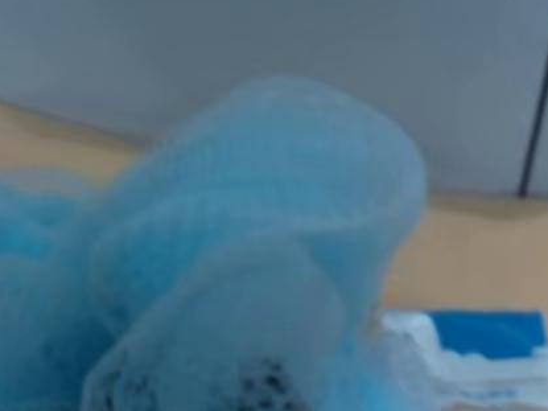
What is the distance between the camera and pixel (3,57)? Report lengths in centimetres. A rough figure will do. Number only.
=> 53
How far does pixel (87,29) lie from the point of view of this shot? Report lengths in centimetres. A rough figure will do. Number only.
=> 48
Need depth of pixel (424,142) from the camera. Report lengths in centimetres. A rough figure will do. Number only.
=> 47
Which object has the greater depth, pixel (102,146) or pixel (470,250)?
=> pixel (102,146)
